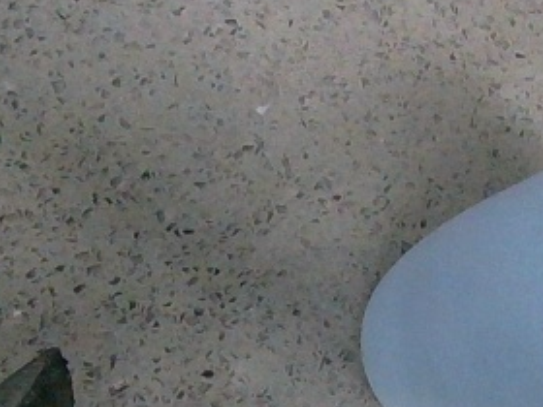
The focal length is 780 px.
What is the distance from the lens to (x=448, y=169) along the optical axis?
0.229 metres

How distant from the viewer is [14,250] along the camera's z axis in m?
0.188

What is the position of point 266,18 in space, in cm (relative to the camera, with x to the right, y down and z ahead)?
(-0.1, -5.2, 22.0)

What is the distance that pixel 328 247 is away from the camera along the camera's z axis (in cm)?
21.3

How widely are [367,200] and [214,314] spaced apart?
0.055m

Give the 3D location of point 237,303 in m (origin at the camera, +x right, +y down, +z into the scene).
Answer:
(-0.009, 0.026, 0.202)

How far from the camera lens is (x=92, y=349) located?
0.189 m

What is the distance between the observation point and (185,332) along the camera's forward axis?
0.197 m

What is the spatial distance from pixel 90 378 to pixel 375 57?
12.0 centimetres

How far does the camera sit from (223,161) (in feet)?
0.684

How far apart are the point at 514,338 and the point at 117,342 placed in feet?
0.348

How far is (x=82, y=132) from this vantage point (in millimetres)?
198

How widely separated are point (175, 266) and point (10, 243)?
0.040 m

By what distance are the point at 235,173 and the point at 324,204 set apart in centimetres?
2.6

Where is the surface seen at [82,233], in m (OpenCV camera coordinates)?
(-0.046, 0.008, 0.194)

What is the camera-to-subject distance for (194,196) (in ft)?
0.670

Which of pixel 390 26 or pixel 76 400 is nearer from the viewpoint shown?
pixel 76 400

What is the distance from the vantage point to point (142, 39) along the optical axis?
20.8cm
